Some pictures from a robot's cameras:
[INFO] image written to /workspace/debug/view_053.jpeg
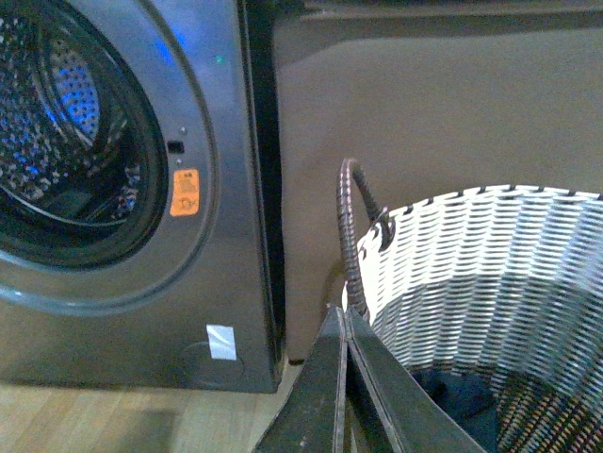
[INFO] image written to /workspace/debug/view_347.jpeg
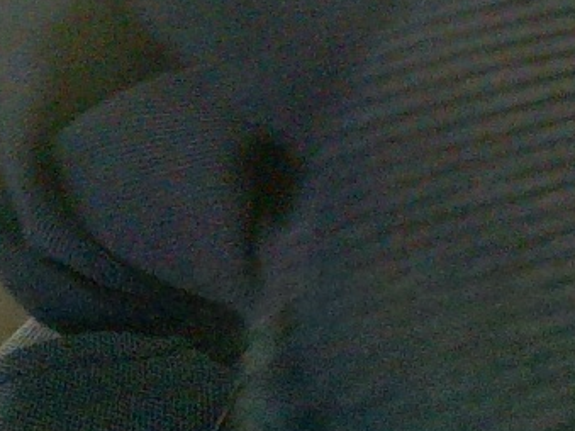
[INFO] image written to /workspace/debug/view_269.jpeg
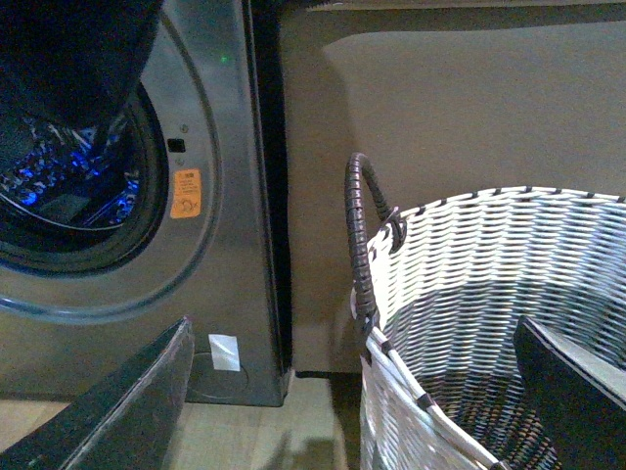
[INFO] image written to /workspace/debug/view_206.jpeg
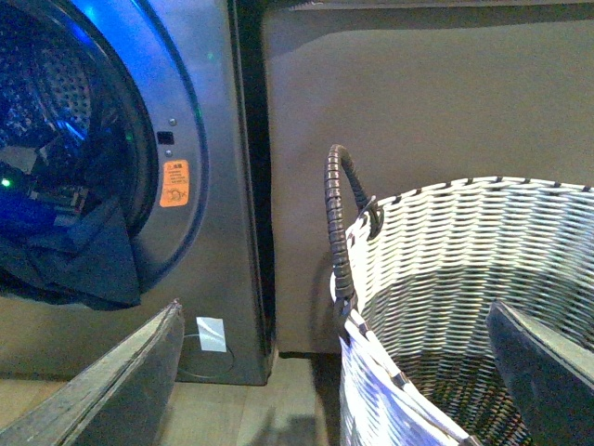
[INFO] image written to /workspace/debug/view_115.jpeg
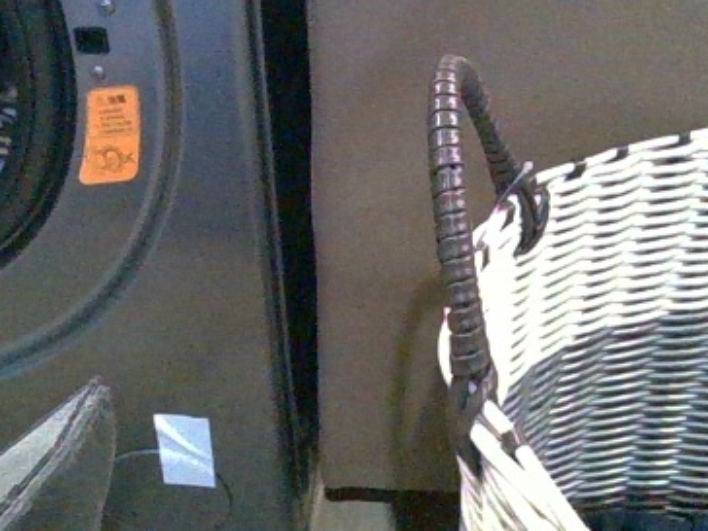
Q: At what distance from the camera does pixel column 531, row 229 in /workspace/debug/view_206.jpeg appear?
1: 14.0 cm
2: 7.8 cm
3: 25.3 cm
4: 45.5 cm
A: 4
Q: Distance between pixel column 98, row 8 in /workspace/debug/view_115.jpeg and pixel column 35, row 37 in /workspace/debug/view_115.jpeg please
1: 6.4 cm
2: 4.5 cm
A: 2
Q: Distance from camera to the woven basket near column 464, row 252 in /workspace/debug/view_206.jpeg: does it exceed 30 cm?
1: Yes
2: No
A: 1
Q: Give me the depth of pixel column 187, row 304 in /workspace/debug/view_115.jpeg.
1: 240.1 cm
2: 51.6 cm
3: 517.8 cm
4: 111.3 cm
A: 2
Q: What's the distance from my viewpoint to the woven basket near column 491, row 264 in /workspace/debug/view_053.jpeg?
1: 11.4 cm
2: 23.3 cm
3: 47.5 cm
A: 3
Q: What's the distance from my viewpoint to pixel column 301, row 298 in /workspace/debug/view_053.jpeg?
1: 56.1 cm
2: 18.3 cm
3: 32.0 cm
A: 1
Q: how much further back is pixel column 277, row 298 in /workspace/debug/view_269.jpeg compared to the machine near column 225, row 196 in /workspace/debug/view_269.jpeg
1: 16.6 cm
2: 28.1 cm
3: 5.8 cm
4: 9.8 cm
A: 4
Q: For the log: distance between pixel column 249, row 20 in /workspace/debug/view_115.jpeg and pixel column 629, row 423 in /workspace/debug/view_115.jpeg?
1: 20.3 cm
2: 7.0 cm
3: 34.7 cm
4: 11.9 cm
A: 3
